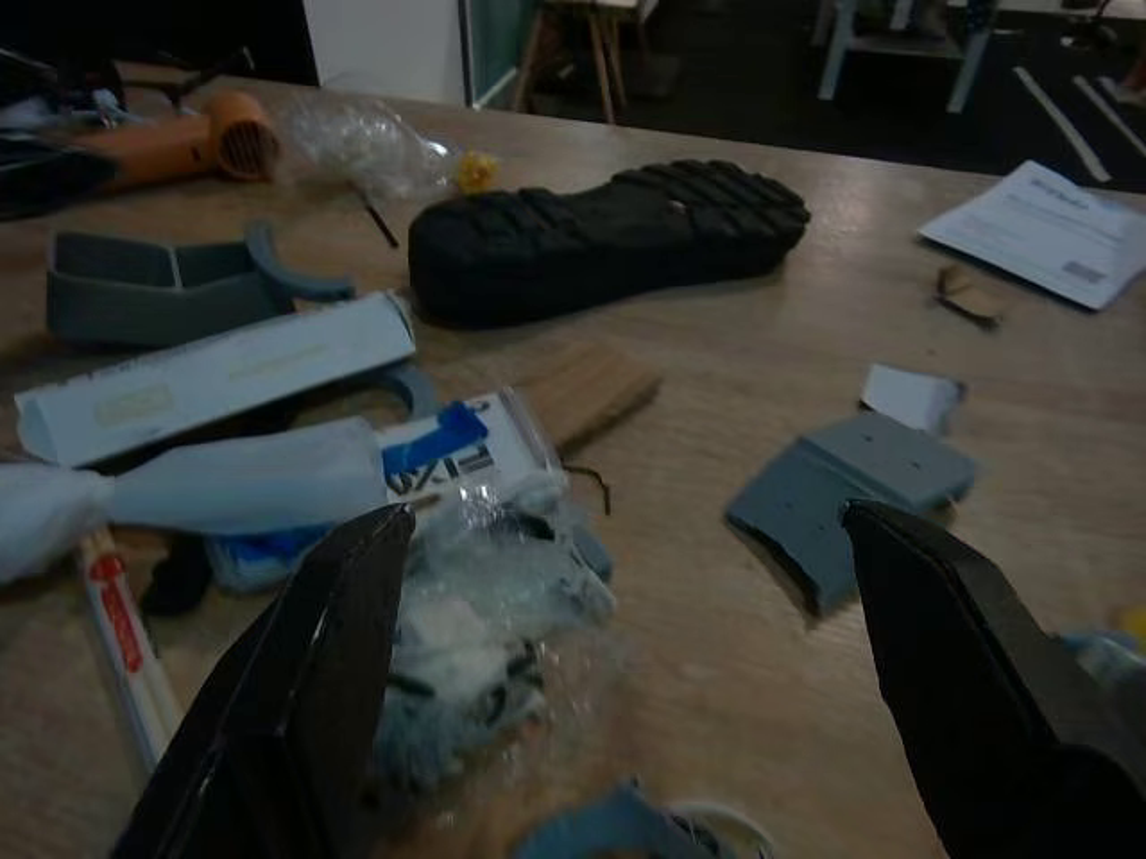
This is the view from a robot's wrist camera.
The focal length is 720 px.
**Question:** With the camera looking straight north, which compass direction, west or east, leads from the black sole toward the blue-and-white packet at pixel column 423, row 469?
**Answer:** west

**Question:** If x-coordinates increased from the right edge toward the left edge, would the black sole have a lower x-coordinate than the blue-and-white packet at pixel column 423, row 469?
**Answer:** yes

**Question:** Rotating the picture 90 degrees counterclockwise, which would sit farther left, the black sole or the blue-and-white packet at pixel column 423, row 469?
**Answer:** the black sole

